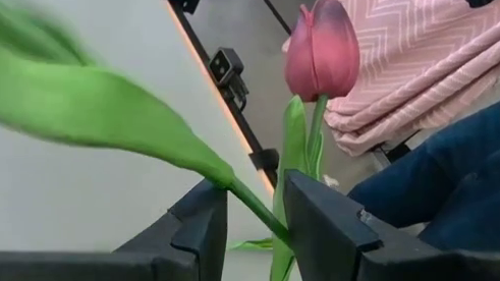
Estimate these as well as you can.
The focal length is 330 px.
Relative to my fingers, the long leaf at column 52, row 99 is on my left.
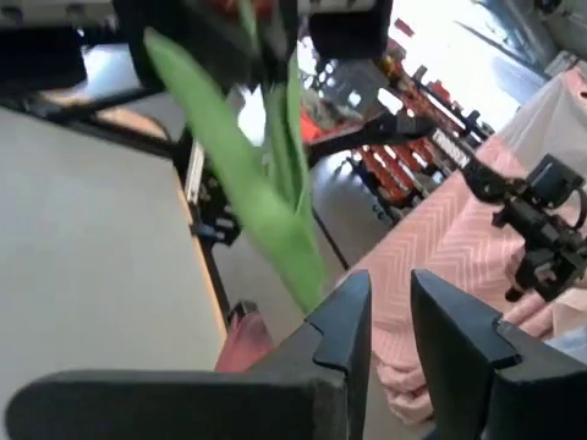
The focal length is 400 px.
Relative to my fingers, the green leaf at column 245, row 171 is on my left.
